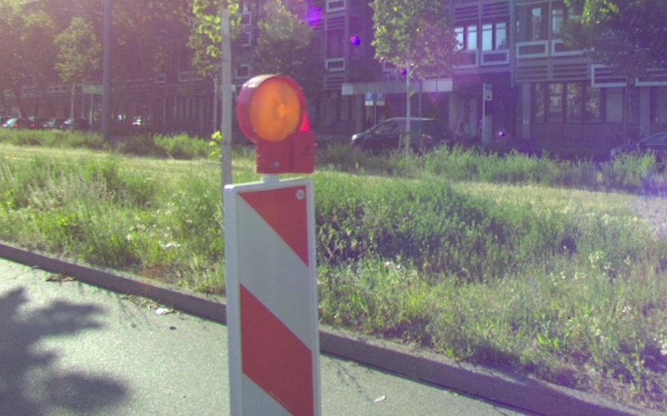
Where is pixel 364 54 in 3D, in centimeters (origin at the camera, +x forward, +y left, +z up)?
(5476, -216, 997)

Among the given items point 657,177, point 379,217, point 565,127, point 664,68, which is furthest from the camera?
point 565,127

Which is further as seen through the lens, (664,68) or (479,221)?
(664,68)

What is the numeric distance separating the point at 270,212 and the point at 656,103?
32.6m

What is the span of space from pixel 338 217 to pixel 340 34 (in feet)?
165

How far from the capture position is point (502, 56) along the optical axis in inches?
1887

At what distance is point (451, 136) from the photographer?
2707 cm

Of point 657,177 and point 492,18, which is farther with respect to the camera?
point 492,18

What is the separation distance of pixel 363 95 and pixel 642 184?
3556 cm

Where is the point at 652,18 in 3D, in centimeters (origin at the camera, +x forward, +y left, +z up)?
(2846, -1173, 669)

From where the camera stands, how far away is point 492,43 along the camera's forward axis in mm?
48467

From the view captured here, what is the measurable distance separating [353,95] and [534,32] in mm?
12453

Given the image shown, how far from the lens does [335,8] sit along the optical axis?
181 ft

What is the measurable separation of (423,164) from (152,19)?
51.3m

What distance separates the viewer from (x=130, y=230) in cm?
1031

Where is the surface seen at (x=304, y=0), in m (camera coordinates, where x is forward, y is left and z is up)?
(58.06, 2.01, 14.30)

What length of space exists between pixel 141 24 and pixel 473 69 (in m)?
28.6

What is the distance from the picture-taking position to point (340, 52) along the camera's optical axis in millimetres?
57222

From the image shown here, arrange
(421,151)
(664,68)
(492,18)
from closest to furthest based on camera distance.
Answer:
(421,151) → (664,68) → (492,18)

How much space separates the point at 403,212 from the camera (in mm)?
8632

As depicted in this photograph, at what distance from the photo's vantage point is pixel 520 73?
4354cm

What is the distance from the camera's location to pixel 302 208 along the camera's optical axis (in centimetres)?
882

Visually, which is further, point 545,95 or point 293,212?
point 545,95
